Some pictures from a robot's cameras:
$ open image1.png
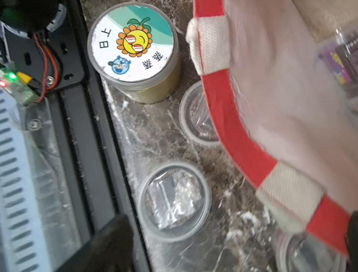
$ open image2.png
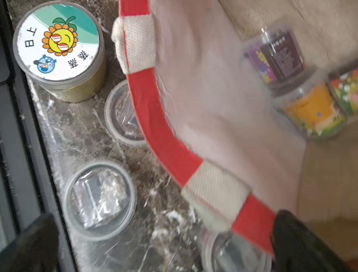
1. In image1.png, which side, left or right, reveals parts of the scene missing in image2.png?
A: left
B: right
A
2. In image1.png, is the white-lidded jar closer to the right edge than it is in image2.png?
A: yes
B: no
A
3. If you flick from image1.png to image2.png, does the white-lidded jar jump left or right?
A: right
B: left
B
